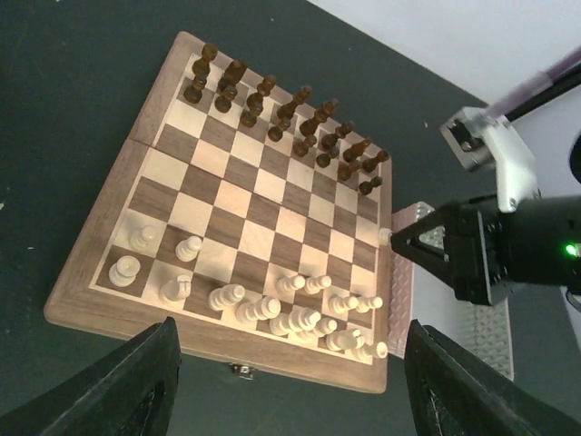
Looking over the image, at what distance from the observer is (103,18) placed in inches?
13.27

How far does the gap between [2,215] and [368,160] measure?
13.66 inches

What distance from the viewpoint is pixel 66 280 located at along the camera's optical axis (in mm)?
227

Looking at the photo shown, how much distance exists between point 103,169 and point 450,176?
19.86 inches

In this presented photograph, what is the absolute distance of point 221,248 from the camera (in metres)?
0.29

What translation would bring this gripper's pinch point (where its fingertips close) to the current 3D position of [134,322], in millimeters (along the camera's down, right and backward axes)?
(36, -107, -145)

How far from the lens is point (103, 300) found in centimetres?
23.5

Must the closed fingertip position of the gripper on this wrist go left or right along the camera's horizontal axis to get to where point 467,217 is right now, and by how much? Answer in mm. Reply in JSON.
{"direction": "right", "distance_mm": 108}

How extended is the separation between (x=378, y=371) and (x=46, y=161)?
1.094ft

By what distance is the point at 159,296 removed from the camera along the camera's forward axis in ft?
0.83

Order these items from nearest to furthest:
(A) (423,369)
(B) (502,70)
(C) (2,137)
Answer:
(A) (423,369) → (C) (2,137) → (B) (502,70)

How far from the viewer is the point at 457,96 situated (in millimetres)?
700

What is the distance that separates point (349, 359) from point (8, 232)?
28.5 cm

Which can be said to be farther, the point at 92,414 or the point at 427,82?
the point at 427,82

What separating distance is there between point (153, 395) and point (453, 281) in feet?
0.68

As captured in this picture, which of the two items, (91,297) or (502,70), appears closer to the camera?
(91,297)

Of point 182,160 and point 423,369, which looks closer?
point 423,369

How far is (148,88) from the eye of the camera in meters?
0.34

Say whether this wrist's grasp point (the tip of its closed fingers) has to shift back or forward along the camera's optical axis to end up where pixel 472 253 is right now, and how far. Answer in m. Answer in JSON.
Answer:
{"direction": "forward", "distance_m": 0.123}

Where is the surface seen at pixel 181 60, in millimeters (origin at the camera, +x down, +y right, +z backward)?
(-152, -105, -337)

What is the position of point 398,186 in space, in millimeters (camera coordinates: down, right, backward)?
(-46, 147, -492)

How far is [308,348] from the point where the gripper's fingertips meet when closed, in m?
0.22

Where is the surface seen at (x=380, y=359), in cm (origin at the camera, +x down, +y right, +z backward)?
(13.4, 8.5, -34.1)

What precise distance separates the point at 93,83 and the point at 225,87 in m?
0.12

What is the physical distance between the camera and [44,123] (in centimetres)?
27.6

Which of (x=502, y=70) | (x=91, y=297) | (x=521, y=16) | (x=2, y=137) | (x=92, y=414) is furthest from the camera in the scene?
(x=502, y=70)

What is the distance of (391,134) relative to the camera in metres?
0.53
